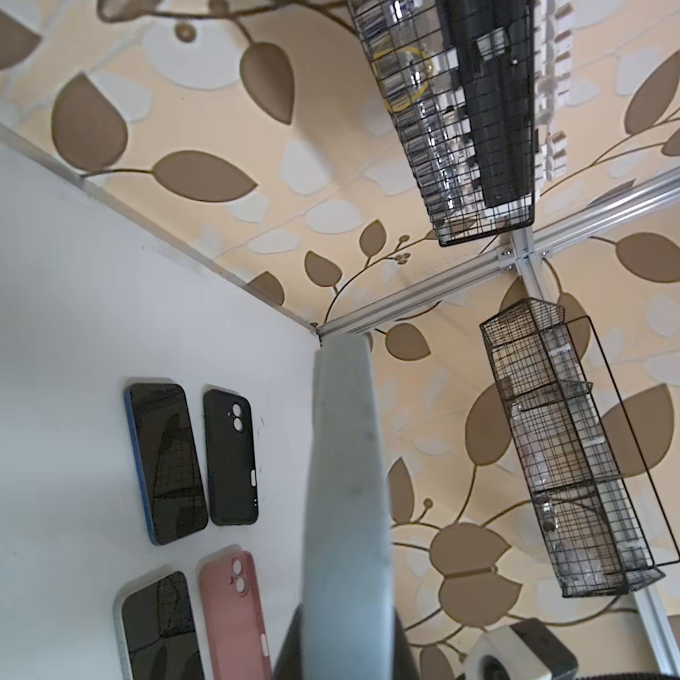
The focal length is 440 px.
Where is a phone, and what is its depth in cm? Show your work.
Pixel: (176, 514)
Edges: (136, 466), (196, 455)
Size in pixels = √((196 - 136)² + (466 - 455)²) = 61 px
True size ≈ 6.4 cm
Depth = focal length × true size / size in pixels = 440 × 6.4 / 61 = 46.2 cm
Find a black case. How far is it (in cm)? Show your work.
Pixel: (228, 446)
Edges: (227, 392), (234, 525)
Size in pixels = √((234 - 227)² + (525 - 392)²) = 133 px
True size ≈ 15.1 cm
Depth = focal length × true size / size in pixels = 440 × 15.1 / 133 = 50.0 cm
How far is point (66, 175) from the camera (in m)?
0.456
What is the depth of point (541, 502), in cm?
58.7
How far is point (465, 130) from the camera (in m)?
0.316
